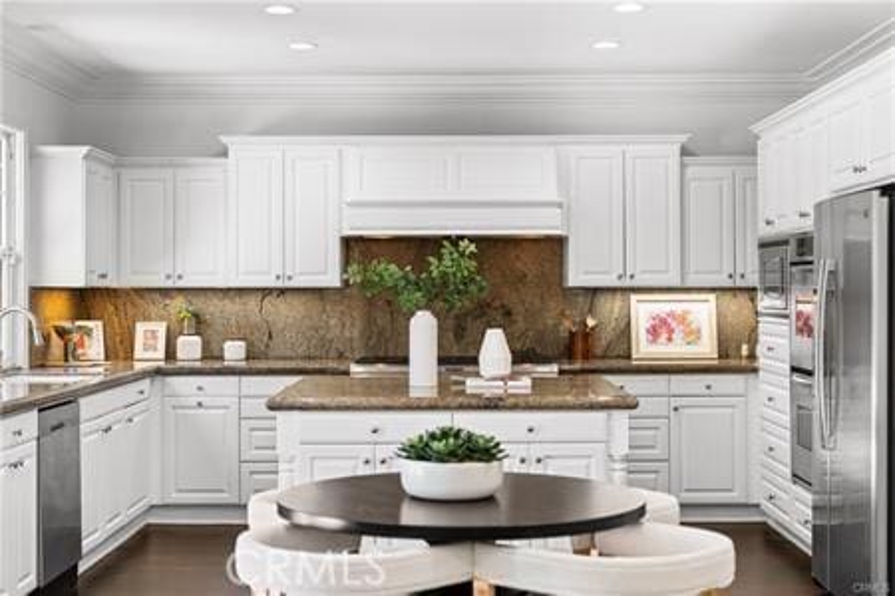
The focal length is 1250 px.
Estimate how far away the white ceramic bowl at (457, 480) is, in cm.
357.8
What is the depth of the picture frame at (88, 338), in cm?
761.7
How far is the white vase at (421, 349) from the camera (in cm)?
553.1
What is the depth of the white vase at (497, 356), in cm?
548.0
